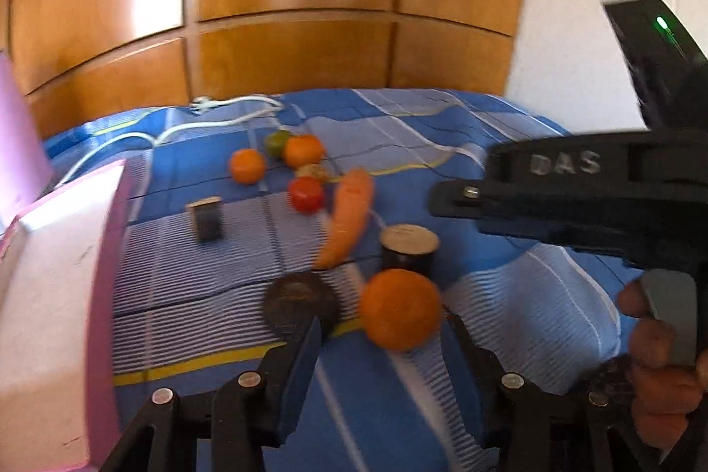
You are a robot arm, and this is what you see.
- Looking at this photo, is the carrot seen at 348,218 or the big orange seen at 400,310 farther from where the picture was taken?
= carrot
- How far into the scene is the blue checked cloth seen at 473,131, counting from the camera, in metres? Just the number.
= 0.374
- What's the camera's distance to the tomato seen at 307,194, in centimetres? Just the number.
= 22.7
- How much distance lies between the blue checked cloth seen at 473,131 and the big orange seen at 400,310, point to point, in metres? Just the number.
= 0.319
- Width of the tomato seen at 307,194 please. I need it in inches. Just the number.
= 1.2
